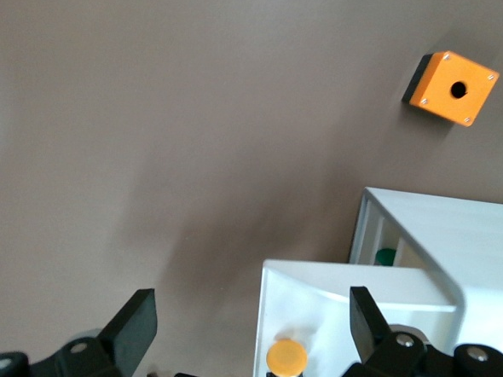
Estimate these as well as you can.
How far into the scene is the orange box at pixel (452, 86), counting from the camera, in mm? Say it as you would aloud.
four hundred twenty-four millimetres

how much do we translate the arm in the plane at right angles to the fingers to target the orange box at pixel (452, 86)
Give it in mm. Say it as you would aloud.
right two hundred forty-three millimetres / up one hundred forty-one millimetres

